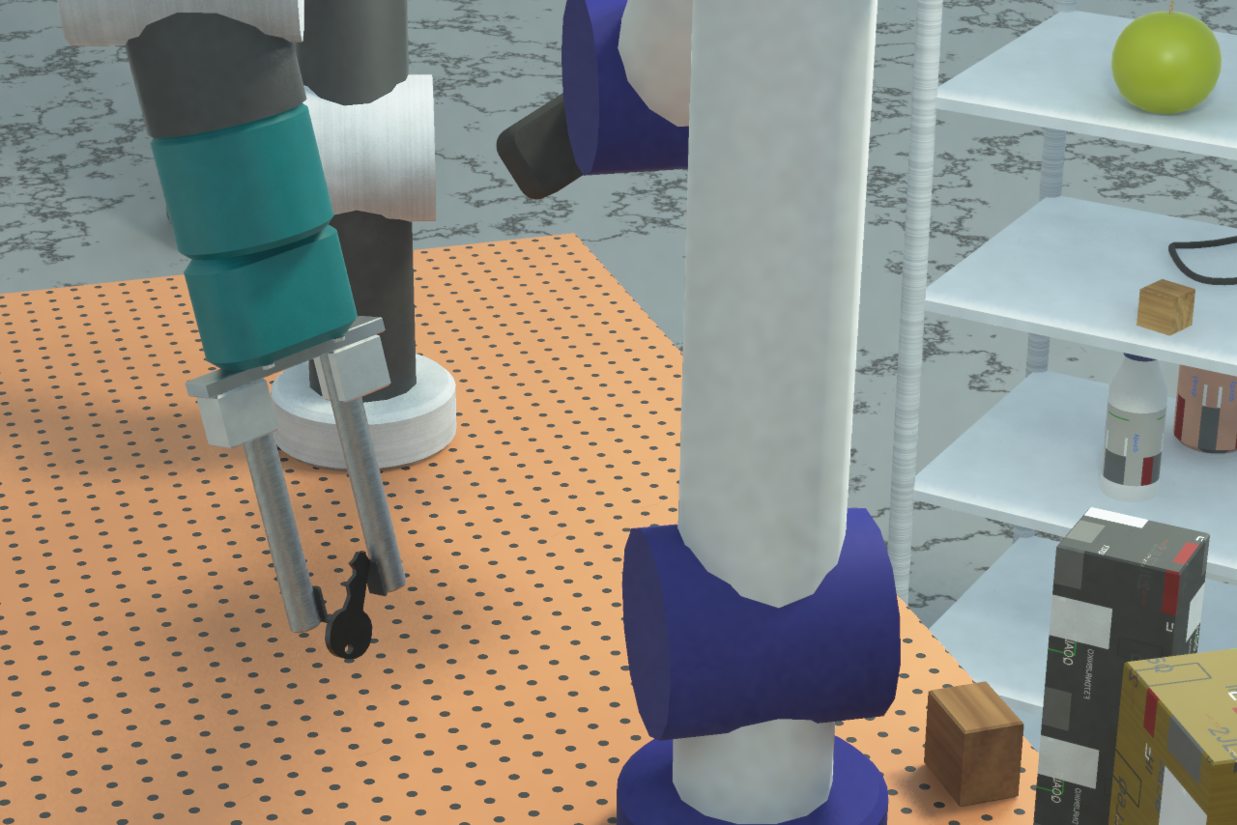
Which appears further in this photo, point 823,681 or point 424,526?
point 424,526

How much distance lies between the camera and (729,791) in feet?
3.576

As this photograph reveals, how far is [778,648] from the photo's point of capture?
105.1 centimetres

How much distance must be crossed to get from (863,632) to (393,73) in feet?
1.678

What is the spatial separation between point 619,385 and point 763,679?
560 mm

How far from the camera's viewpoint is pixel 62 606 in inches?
52.62

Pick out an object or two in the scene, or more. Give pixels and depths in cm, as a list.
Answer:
- block (973, 743): 115.8 cm

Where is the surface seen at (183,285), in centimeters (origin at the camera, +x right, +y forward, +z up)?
(-28.7, 174.3, 8.4)

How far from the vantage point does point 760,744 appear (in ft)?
3.538

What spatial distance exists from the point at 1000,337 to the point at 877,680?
246.8 cm

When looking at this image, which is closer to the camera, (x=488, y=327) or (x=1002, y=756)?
(x=1002, y=756)

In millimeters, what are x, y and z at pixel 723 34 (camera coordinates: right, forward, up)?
(38, 956, 137)

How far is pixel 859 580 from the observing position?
3.477 feet

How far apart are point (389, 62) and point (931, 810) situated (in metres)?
0.519

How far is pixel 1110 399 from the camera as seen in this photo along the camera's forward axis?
2.209m

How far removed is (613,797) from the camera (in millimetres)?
1177

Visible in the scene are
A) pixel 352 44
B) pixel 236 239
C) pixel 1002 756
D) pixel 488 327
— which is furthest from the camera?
pixel 488 327

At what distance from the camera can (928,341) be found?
3479 millimetres
